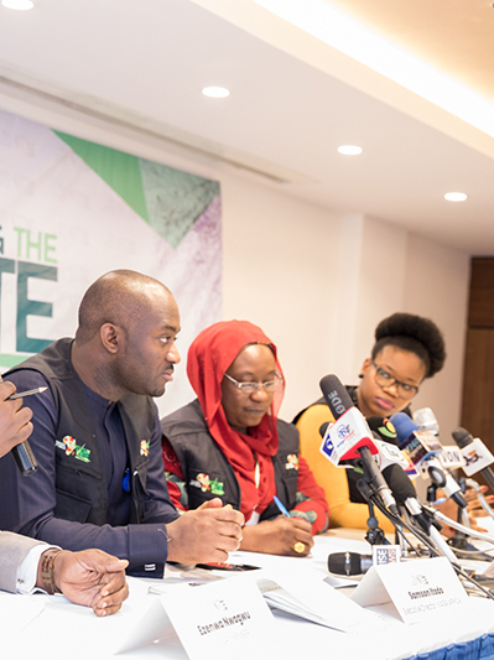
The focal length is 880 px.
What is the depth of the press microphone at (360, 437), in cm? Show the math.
Opposite edges: (333, 374), (392, 513)
Physical size parallel to the image plane ≈ 35.0 cm
Apparent size = √((392 − 333)² + (513 − 374)²) = 151 px
Depth = focal length × physical size ÷ apparent size = 880 × 35.0 ÷ 151 = 204.0 cm
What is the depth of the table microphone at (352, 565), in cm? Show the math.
Opposite edges: (327, 563), (372, 563)
Physical size parallel to the image plane ≈ 11.0 cm
Apparent size = 372 − 327 = 45 px
Depth = focal length × physical size ÷ apparent size = 880 × 11.0 ÷ 45 = 215.1 cm
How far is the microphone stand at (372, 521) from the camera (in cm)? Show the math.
Opposite edges: (358, 480), (379, 545)
Physical size parallel to the image plane ≈ 16.6 cm
Apparent size = √((379 − 358)² + (545 − 480)²) = 68 px
Depth = focal length × physical size ÷ apparent size = 880 × 16.6 ÷ 68 = 214.8 cm
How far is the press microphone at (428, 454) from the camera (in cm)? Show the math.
Opposite edges: (389, 418), (467, 505)
Physical size parallel to the image plane ≈ 32.8 cm
Apparent size = √((467 − 389)² + (505 − 418)²) = 117 px
Depth = focal length × physical size ÷ apparent size = 880 × 32.8 ÷ 117 = 246.7 cm
